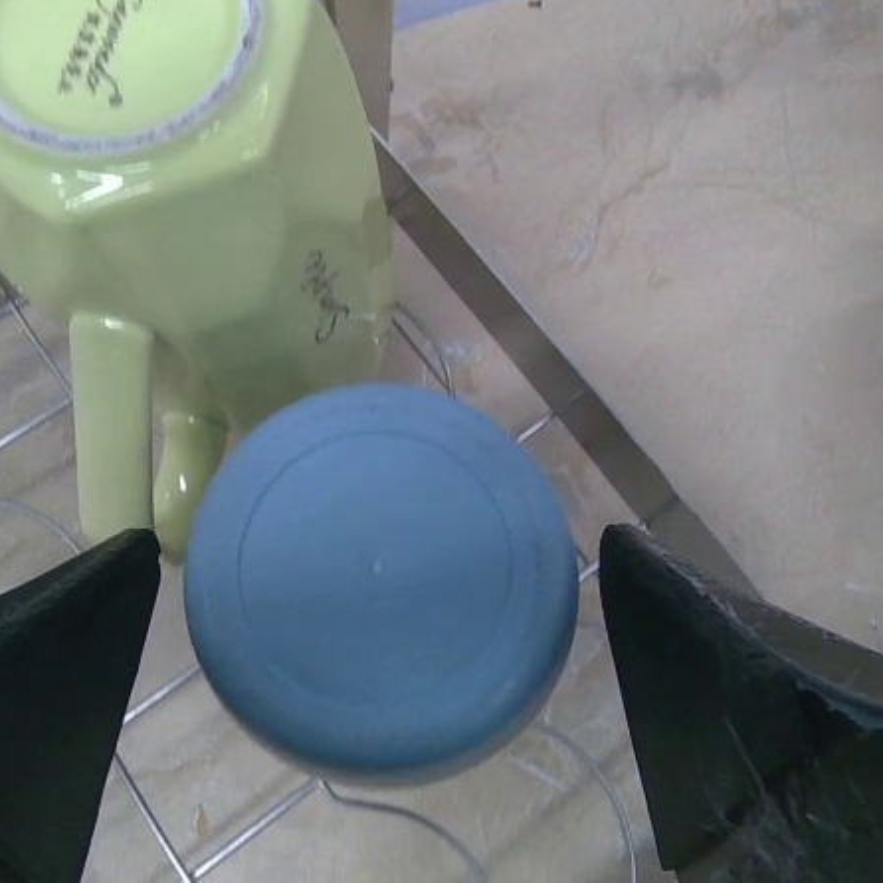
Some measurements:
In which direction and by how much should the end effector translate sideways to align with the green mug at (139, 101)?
Left by 3 cm.
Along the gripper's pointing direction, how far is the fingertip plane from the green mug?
3 cm.
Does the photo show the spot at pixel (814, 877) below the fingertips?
Yes.
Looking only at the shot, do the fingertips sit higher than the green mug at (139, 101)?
No.
